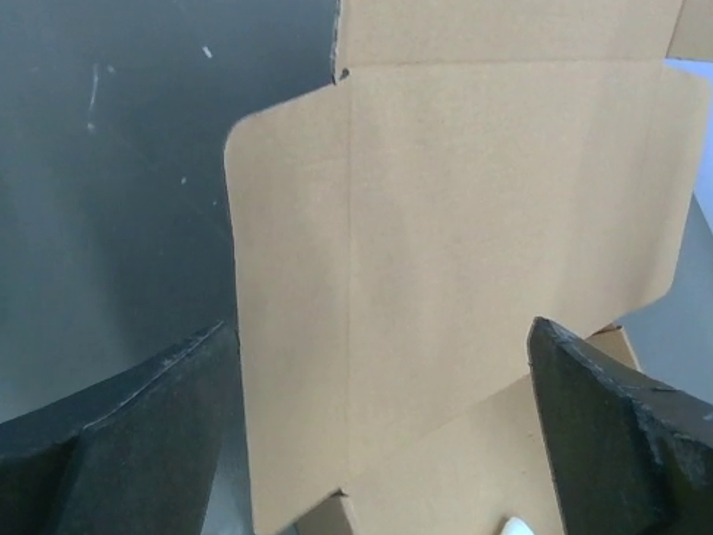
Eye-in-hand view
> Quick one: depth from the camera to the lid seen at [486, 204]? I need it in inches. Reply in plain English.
It's 10.5 inches away.
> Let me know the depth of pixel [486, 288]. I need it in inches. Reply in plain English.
11.3 inches or so.
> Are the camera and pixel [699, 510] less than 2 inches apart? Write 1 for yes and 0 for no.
0
